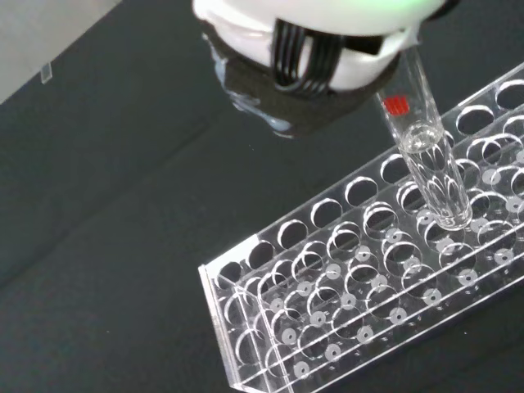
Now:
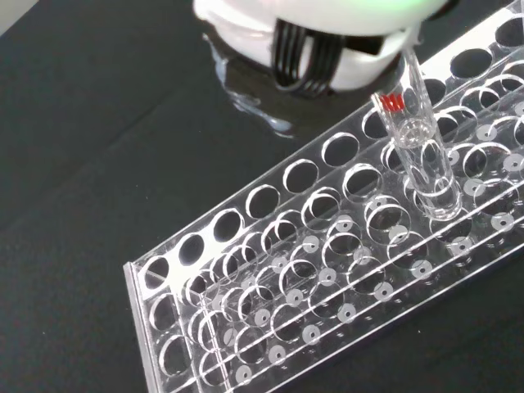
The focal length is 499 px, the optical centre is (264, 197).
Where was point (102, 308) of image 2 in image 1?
[163, 309]
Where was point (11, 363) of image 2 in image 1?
[76, 359]
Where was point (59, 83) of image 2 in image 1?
[117, 103]
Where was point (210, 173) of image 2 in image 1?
[263, 188]
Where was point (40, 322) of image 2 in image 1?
[103, 321]
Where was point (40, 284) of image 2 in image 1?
[103, 286]
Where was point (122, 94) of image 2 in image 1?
[178, 115]
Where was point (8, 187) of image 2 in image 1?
[69, 198]
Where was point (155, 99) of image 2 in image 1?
[209, 120]
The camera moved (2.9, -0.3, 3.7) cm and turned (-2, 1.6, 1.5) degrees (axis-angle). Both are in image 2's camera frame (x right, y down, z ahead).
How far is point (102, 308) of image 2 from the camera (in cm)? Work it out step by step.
Match in image 1: (163, 309)
Lens distortion: small
Corrected for the turn = (163, 309) rotated by (2, -1.6, -1.5) degrees = (152, 294)
Shift in x = 152 - 102 = 50 px
Pixels from centre = 152 - 264 = -112 px
Depth = (focal length * move right - pixels from centre * move ahead) / shift = (499 * 2.9 - (-112) * 3.7) / 50 = (1447.1 - (-414.4)) / 50 = 1861.5 / 50 = 37.2 cm
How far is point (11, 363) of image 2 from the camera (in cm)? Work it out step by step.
Match in image 1: (76, 359)
Lens distortion: small
Corrected for the turn = (76, 359) rotated by (2, -1.6, -1.5) degrees = (66, 347)
Shift in x = 66 - 11 = 55 px
Pixels from centre = 66 - 264 = -198 px
Depth = (focal length * move right - pixels from centre * move ahead) / shift = (499 * 2.9 - (-198) * 3.7) / 55 = (1447.1 - (-732.6)) / 55 = 2179.7 / 55 = 39.6 cm
